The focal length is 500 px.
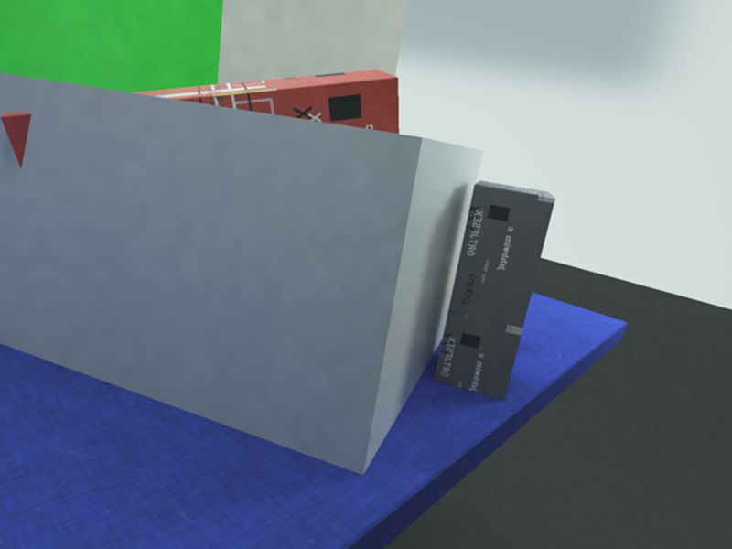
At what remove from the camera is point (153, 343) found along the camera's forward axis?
37.2 centimetres

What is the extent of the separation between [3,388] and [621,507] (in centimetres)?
154.6

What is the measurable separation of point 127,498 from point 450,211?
0.313 metres

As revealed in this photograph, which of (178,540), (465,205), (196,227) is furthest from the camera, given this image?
(465,205)

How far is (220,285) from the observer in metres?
0.341

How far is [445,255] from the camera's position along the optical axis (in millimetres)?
461

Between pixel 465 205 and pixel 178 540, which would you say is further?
pixel 465 205

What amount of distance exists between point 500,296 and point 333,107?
0.220 meters

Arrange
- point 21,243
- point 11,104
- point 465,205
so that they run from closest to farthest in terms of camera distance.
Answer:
1. point 11,104
2. point 21,243
3. point 465,205

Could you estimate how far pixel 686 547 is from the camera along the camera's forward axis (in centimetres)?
129.4

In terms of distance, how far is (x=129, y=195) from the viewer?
0.351 meters

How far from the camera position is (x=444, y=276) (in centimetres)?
48.8

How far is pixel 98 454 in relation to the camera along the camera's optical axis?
31.5cm

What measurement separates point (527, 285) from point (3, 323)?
1.472 ft

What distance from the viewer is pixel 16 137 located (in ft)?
1.210

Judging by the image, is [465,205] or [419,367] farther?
[465,205]

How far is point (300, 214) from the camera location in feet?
1.018

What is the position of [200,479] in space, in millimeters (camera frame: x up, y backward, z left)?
(-126, -308, 101)

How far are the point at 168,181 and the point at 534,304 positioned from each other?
623 millimetres

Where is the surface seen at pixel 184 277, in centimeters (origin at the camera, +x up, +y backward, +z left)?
(-0.2, -35.0, 12.7)

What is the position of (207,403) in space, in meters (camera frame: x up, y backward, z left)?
(-0.094, -0.366, 0.116)

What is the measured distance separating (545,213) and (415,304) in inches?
5.66

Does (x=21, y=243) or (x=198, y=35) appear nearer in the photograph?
(x=21, y=243)
